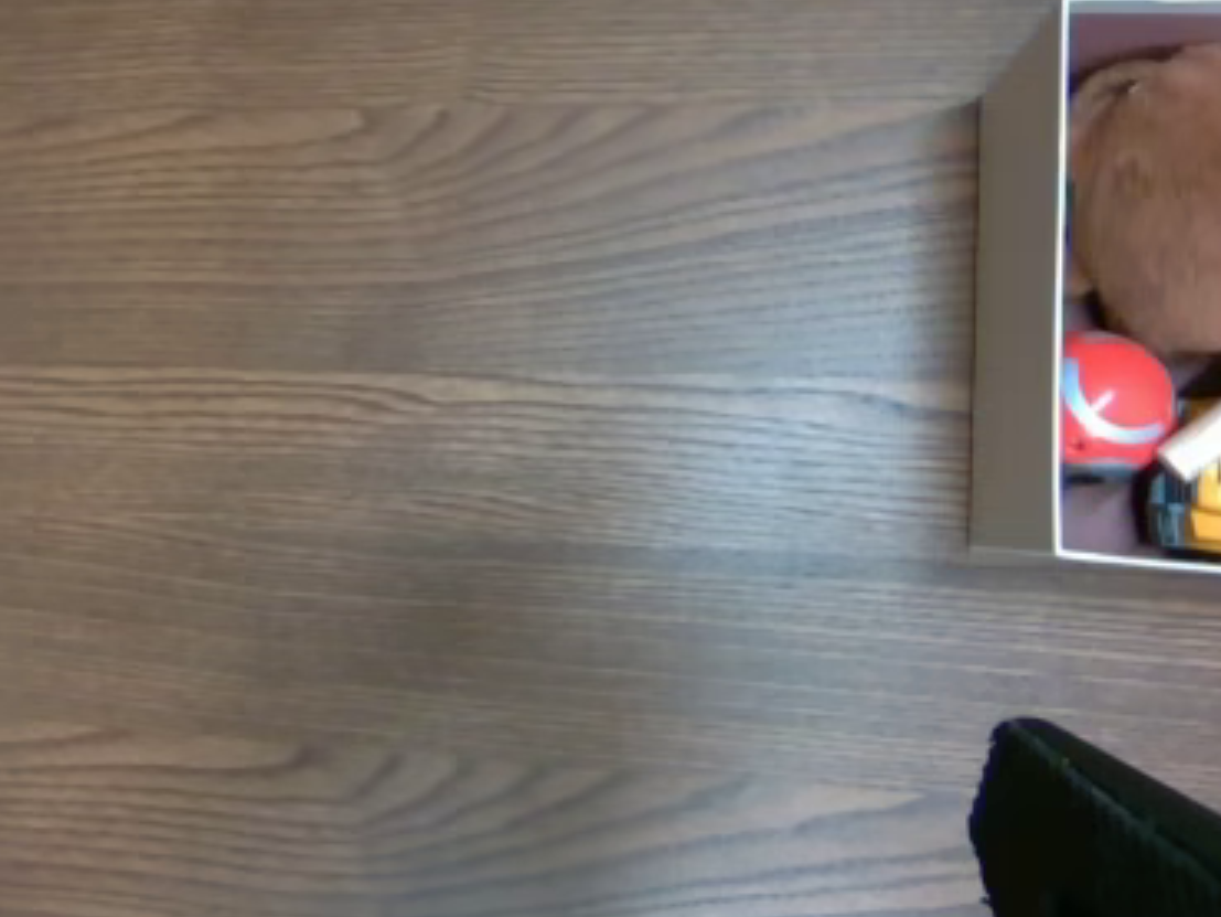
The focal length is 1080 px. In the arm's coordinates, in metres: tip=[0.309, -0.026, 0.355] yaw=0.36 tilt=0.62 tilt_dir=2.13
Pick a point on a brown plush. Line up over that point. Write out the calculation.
Brown plush: pixel (1219, 200)
Where the gripper would land: (578, 587)
Offset right in the picture ~ 0.217 m
Offset up in the picture ~ 0.134 m
Picture right, in the arm's axes = (cos(yaw), sin(yaw)) = (cos(0.36), sin(0.36)) = (0.936, 0.352)
Picture up, in the arm's axes = (-sin(yaw), cos(yaw)) = (-0.352, 0.936)
Move = offset right * picture right + offset up * picture up = 0.217 * (0.936, 0.352) + 0.134 * (-0.352, 0.936) = (0.156, 0.202) m
Target = tip + move = (0.309, -0.026) + (0.156, 0.202) = (0.465, 0.176) m
Length of the move = sqrt(0.156**2 + 0.202**2) = 0.255 m
Lined up to begin with (within 0.02 m)? 0.255 >= 0.02, so no
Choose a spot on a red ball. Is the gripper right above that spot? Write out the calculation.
Red ball: pixel (1113, 385)
Where the gripper would land: (578, 587)
Offset right in the picture ~ 0.189 m
Offset up in the picture ~ 0.075 m
Picture right, in the arm's axes = (cos(yaw), sin(yaw)) = (cos(0.36), sin(0.36)) = (0.936, 0.352)
Picture up, in the arm's axes = (-sin(yaw), cos(yaw)) = (-0.352, 0.936)
Move = offset right * picture right + offset up * picture up = 0.189 * (0.936, 0.352) + 0.075 * (-0.352, 0.936) = (0.151, 0.137) m
Target = tip + move = (0.309, -0.026) + (0.151, 0.137) = (0.460, 0.111) m
Length of the move = sqrt(0.151**2 + 0.137**2) = 0.204 m
Lined up (within 0.02 m)? 0.204 >= 0.02, so no
